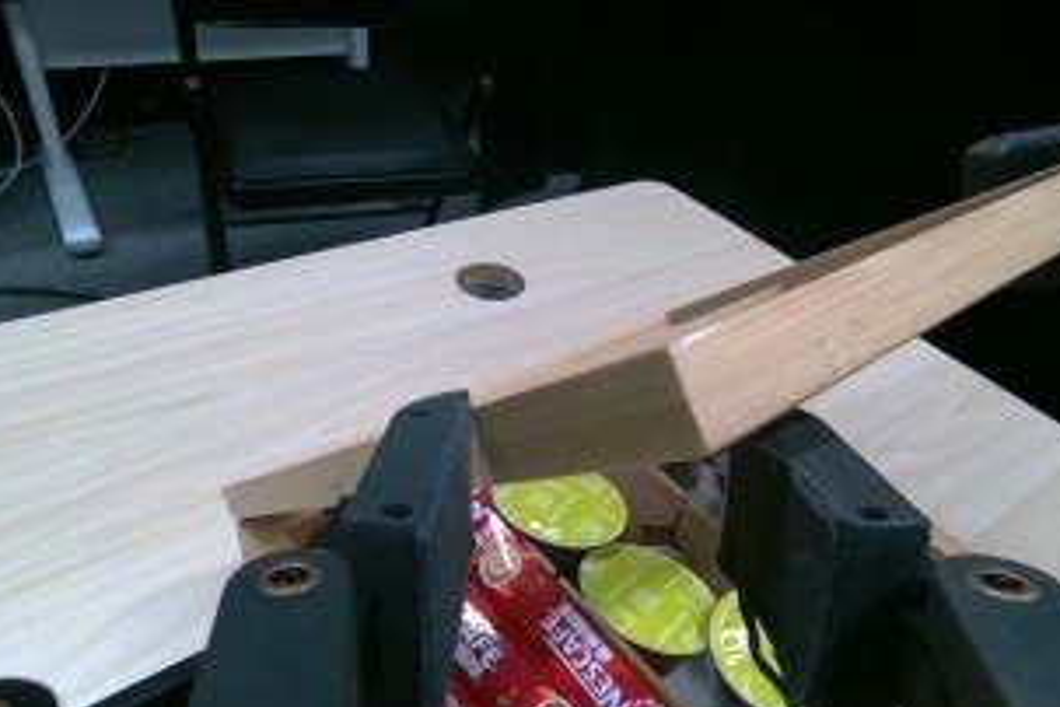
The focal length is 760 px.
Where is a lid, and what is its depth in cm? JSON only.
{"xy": [648, 596], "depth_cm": 26.5}
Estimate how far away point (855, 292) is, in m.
0.091
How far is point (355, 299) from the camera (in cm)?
50.5
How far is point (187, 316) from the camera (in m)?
0.466
